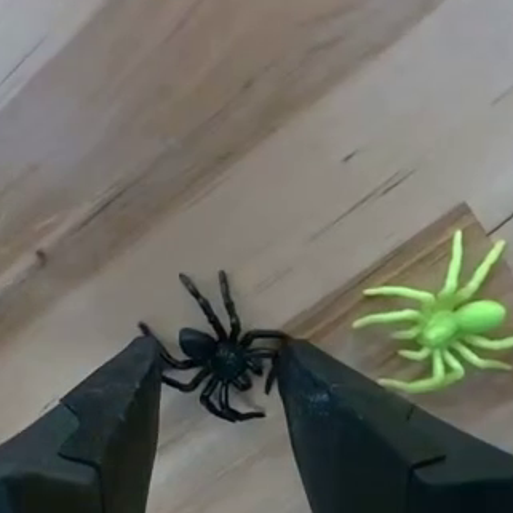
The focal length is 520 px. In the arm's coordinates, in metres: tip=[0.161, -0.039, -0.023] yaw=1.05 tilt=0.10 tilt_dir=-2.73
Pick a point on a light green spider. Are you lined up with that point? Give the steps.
Light green spider: pixel (454, 318)
Where the gripper would land: (230, 364)
Gap right in the picture ≈ 0.042 m
Gap up in the picture ≈ 0.014 m
Picture right, in the arm's axes = (cos(yaw), sin(yaw)) = (cos(1.05), sin(1.05)) = (0.498, 0.867)
Picture up, in the arm's axes = (-sin(yaw), cos(yaw)) = (-0.867, 0.498)
Move = gap right × picture right + gap up × picture up = 0.042 × (0.498, 0.867) + 0.014 × (-0.867, 0.498) = (0.009, 0.043) m
Goal = tip + move = (0.161, -0.039) + (0.009, 0.043) = (0.170, 0.004) m
Distance to move = √(0.009² + 0.043²) = 0.044 m
Lined up (within 0.02 m)? 0.044 ≥ 0.02, so no
